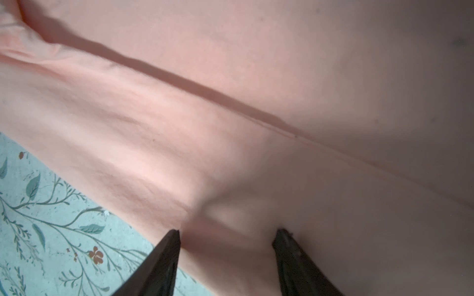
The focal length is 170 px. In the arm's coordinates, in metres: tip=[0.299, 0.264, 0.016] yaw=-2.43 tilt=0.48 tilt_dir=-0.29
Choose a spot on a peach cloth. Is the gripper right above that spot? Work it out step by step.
Peach cloth: pixel (231, 119)
Where the gripper would land: (230, 230)
Error right in the picture: about 0.002 m
Error up in the picture: about 0.064 m
Picture right, in the arm's axes = (cos(yaw), sin(yaw)) = (cos(-2.43), sin(-2.43)) = (-0.757, -0.653)
Picture up, in the arm's axes = (-sin(yaw), cos(yaw)) = (0.653, -0.757)
Move = error right * picture right + error up * picture up = 0.002 * (-0.757, -0.653) + 0.064 * (0.653, -0.757) = (0.040, -0.050) m
Target = tip + move = (0.299, 0.264) + (0.040, -0.050) = (0.339, 0.214) m
Distance to move = sqrt(0.040^2 + (-0.050)^2) = 0.064 m
Lined up (within 0.02 m)? 0.064 >= 0.02, so no
